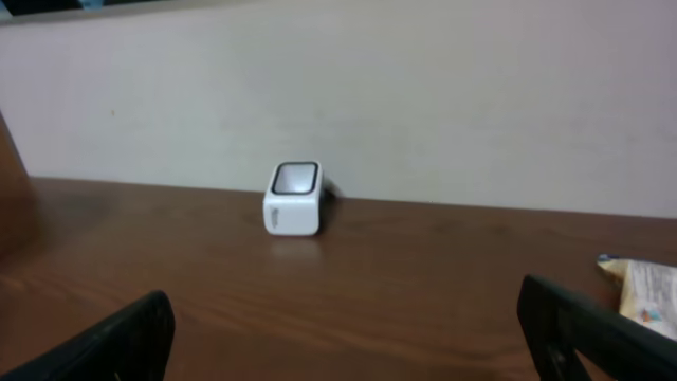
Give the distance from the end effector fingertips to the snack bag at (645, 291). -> 15.7 inches.
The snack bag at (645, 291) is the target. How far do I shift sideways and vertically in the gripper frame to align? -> 12.1 inches to the right and 6.4 inches down.
